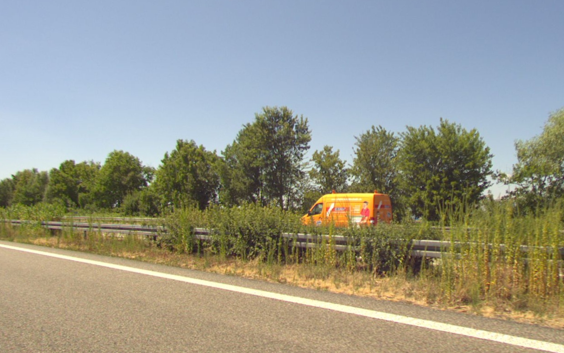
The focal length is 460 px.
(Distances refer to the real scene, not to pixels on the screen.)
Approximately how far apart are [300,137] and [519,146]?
18683mm

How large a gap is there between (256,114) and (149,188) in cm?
2764

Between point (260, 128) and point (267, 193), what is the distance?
6.06m

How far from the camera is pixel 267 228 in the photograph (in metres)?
11.2

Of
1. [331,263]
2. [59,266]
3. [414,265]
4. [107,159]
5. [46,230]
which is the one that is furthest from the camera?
[107,159]

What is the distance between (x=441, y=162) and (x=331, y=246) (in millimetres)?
24483

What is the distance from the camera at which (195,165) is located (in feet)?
175

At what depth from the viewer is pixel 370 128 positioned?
39.0 m

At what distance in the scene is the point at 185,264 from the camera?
11.9 meters

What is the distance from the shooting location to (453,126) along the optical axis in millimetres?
31711

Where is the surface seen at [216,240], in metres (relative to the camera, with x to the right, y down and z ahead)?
(-1.74, 1.67, 12.40)

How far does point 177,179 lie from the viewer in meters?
56.0

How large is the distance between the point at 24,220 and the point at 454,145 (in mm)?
26296

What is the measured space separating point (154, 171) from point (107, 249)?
58.9 metres

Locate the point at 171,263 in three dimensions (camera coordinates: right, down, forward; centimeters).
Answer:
(-281, 217, 1198)

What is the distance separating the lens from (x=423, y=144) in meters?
32.2

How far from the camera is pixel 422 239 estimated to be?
830 centimetres

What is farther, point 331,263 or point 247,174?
point 247,174

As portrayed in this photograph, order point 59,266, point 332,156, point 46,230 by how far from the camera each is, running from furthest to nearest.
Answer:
point 332,156
point 46,230
point 59,266

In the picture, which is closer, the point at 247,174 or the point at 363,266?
the point at 363,266

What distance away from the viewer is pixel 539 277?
6520 millimetres

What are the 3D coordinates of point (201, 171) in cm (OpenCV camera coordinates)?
(-907, -52, 5353)

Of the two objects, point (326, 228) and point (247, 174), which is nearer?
point (326, 228)
